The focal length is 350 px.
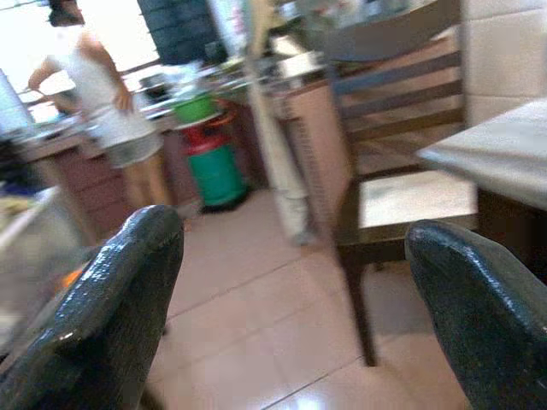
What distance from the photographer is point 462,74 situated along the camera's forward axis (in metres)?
0.931

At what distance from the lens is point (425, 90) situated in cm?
96.8

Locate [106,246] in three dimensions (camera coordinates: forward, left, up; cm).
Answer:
(7.5, 3.6, -0.9)

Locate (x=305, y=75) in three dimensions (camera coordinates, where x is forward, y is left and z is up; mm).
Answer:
(1082, -95, 403)

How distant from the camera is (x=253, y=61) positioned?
1.173 m

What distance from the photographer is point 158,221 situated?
0.087m

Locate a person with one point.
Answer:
(103, 111)

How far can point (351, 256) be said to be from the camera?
2.735 ft

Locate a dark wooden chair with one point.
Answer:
(401,163)

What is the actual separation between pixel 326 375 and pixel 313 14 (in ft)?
3.396

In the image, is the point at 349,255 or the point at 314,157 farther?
the point at 314,157

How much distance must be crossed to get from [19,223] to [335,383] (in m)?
0.922

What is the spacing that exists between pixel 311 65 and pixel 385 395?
0.947m

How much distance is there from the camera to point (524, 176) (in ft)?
0.987

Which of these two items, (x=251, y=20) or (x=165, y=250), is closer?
(x=165, y=250)

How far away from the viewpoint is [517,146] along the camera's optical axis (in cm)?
33.9

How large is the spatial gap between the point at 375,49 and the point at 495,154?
29.81 inches

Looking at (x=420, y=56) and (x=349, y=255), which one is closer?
(x=349, y=255)

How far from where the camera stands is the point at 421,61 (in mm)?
964
